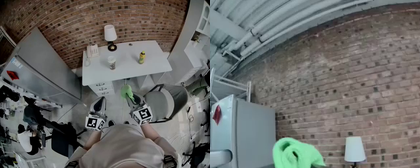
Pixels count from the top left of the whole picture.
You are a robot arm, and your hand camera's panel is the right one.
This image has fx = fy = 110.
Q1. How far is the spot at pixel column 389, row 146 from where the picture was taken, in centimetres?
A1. 73.4 centimetres

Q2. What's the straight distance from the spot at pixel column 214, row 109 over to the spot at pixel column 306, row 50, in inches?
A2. 50.1 inches

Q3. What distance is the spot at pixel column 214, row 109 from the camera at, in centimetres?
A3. 80.1 centimetres

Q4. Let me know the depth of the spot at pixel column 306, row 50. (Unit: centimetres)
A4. 143.6 centimetres

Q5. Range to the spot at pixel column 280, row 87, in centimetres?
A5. 137.0 centimetres

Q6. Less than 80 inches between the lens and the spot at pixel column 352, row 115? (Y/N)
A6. Y

